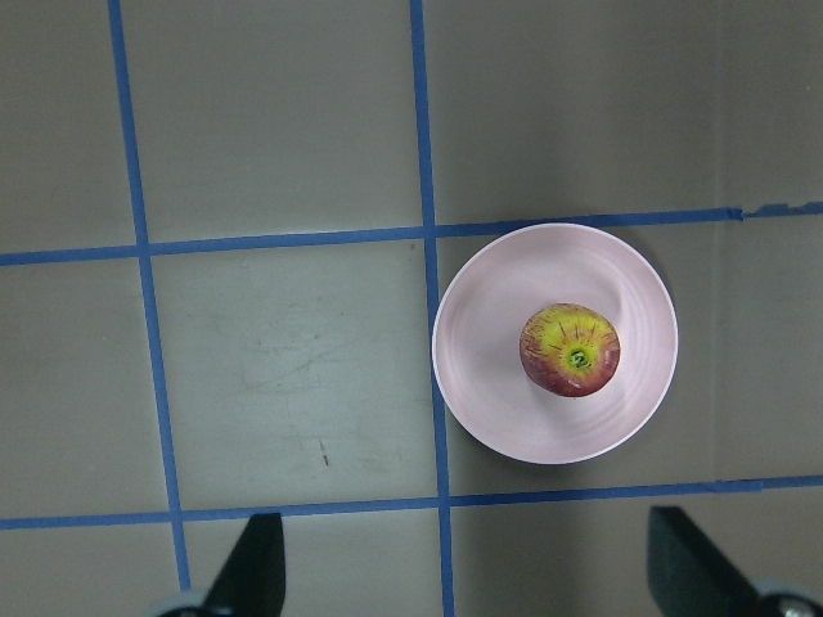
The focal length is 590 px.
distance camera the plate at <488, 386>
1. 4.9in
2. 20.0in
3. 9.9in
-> 2
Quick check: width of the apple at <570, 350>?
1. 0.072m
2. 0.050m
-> 1
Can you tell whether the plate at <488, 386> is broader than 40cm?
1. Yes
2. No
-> 2
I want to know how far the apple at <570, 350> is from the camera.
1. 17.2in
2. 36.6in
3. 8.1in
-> 1
